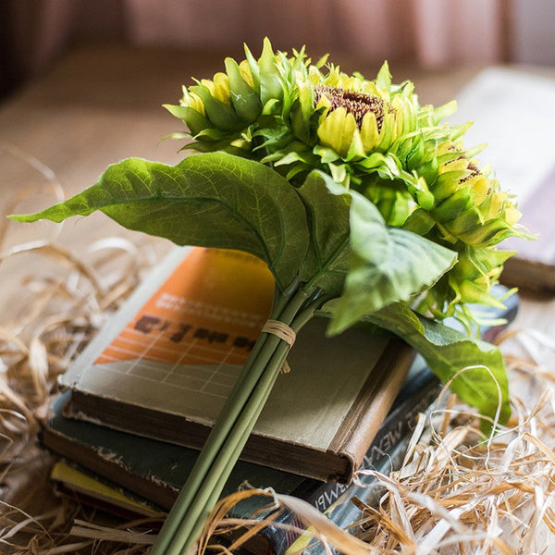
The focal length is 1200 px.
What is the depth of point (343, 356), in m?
0.56
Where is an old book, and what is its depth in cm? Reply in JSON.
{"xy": [178, 461], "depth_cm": 53.8}
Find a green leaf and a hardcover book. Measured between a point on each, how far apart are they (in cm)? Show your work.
Green leaf: pixel (201, 205), depth ≈ 51.7 cm
Hardcover book: pixel (208, 356), depth ≈ 56.9 cm
Gap across the image ≈ 6.8 cm
Depth gap = 56.9 - 51.7 = 5.2 cm
Total distance = √(gap across the image² + depth gap²) = √(6.8² + 5.2²) = 8.6 cm
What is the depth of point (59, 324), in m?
0.68
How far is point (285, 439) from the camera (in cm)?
51.7
